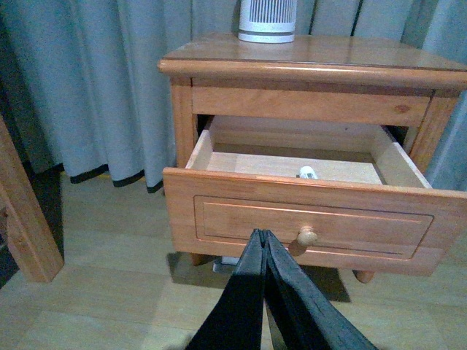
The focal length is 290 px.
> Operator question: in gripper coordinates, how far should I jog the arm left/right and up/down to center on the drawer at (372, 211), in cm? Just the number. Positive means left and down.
[-16.1, 14.0]
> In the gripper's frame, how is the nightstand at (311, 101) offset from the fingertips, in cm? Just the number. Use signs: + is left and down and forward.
[-11.7, 5.5, 38.4]
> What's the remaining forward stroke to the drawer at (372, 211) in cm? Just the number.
20.8
